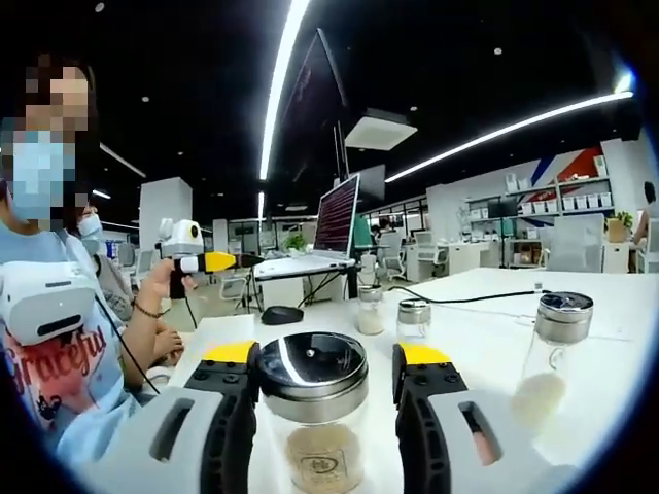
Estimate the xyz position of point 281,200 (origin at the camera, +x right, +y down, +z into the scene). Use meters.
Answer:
(-1.153, -1.165, 5.265)

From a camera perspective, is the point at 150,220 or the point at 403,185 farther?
the point at 403,185

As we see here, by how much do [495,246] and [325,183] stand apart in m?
3.945

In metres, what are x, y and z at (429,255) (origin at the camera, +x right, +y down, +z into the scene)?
(1.762, 0.155, 3.473)

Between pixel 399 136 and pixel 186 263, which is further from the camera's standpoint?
pixel 399 136

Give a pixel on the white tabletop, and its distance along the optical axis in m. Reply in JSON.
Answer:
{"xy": [494, 330], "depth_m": 0.282}

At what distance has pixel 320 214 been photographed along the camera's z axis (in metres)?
0.875

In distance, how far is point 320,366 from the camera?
0.082 meters

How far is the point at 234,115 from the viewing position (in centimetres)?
237.0

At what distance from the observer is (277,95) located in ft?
6.150

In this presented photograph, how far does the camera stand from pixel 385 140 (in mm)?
3047

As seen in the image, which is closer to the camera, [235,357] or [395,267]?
[235,357]

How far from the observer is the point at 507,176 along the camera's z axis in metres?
3.340

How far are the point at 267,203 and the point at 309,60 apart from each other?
15.743 feet

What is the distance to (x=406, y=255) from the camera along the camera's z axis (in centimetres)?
399.8

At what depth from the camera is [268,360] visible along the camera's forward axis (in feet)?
0.281

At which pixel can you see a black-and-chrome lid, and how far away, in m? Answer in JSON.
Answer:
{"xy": [312, 412], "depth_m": 0.068}

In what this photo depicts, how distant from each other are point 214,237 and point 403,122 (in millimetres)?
4735

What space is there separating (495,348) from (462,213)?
4.936 meters
